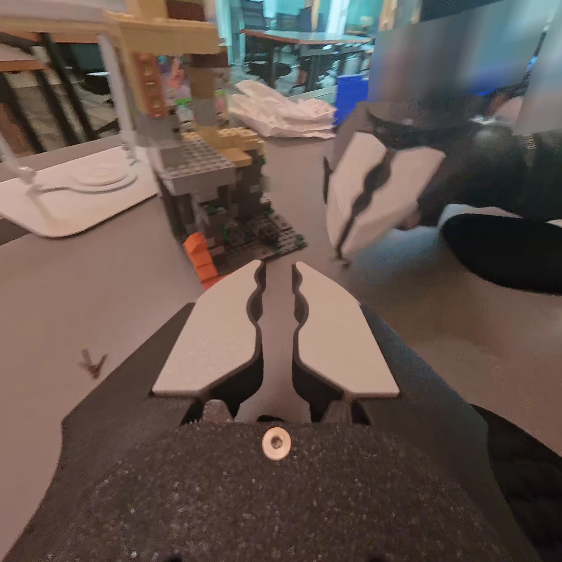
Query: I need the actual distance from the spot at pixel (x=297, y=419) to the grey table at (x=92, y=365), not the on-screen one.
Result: 5.8 inches
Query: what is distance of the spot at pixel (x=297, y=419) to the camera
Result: 6.1 inches
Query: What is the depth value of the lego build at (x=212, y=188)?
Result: 7.2 inches
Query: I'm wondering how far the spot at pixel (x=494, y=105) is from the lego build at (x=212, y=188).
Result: 22.2 inches
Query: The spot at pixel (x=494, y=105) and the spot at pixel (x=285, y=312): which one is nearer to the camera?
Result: The spot at pixel (x=285, y=312)
